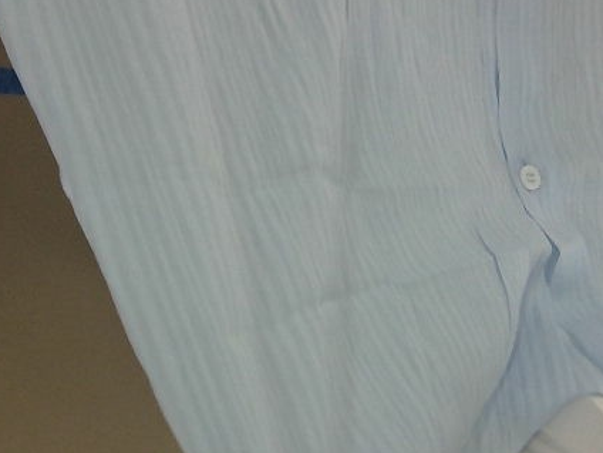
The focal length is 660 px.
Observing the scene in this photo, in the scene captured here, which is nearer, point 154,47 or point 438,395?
point 154,47

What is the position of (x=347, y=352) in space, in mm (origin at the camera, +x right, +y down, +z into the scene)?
(9, 26, 135)

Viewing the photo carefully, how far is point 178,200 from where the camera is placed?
123 mm

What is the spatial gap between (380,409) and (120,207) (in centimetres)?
6.7

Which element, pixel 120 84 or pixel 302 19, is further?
pixel 302 19

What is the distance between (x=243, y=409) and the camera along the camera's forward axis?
12.0 centimetres

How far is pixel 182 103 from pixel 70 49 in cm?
2.2

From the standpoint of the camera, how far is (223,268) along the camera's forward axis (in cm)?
12.6

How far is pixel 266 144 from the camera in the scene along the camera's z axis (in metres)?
0.138

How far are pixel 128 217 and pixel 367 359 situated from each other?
5.7cm

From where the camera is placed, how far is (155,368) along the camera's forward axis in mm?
120

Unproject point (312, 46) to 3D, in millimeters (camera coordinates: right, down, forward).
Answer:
(2, -39, 146)

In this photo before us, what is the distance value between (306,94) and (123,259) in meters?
0.054

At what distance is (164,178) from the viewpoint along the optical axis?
0.405 ft

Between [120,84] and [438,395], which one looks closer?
[120,84]

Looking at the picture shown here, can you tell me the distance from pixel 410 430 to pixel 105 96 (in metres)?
0.091

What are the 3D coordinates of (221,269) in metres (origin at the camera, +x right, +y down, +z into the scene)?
(-0.015, 0.008, 0.125)

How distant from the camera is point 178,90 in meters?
0.125

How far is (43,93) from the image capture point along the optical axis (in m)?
0.116

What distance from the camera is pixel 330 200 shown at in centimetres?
14.1
